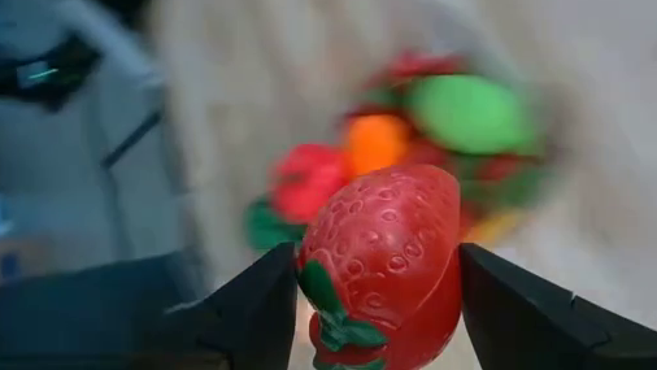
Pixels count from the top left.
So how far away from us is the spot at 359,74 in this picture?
34.6 cm
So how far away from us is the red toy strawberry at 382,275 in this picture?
8.4 cm
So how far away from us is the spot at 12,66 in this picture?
58.8 cm
